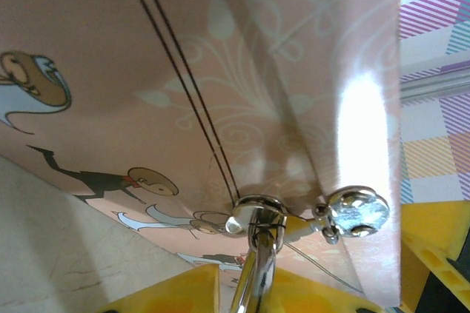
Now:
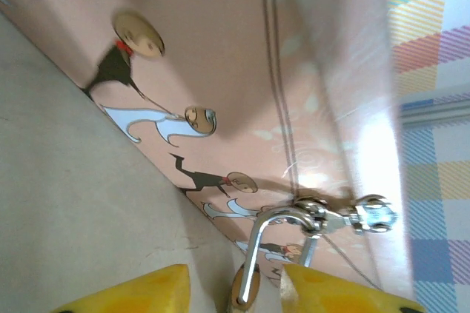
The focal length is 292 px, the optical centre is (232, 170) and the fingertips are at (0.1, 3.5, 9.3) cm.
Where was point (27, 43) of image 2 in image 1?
out of view
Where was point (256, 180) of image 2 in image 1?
[172, 177]
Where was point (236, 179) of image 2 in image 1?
[142, 178]
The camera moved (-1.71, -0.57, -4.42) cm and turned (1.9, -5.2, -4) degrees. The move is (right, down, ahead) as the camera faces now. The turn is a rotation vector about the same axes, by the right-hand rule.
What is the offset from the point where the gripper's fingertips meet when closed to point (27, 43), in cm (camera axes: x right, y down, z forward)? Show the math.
In image 1: out of view, so can't triangulate
Depth by eye ≈ 7.8 cm
Right of the camera = (x - centre x) * depth / focal length = (27 - 232) * 7.8 / 292 = -5.5 cm
Down from the camera = (y - centre y) * depth / focal length = (43 - 170) * 7.8 / 292 = -3.4 cm
Offset = (right, down, depth) - fingertips = (-5.5, -3.4, 7.8) - (0.1, 3.5, 9.3) = (-5.6, -6.9, -1.5) cm
Between the fingers? no
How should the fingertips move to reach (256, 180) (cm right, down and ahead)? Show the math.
In image 1: (172, 177)
Lens distortion: small
With the camera's turn undone = (172, 177) rotated by (-1.9, 5.2, 4) degrees = (198, 183)
Disparity in x = 198 - 256 = -58 px
Pixels from centre = 198 - 232 = -34 px
Depth = (focal length * move right - pixels from centre * move ahead) / disparity = (292 * (-1.71) - (-34) * (-4.42)) / (-58) = (-499.32 - 150.28) / (-58) = -649.6 / (-58) = 11.2 cm
Right of the camera = (x - centre x) * depth / focal length = (256 - 232) * 11.2 / 292 = 0.9 cm
Down from the camera = (y - centre y) * depth / focal length = (180 - 170) * 11.2 / 292 = 0.4 cm
Offset = (right, down, depth) - fingertips = (0.9, 0.4, 11.2) - (0.1, 3.5, 9.3) = (0.8, -3.1, 1.9) cm
Between the fingers? no
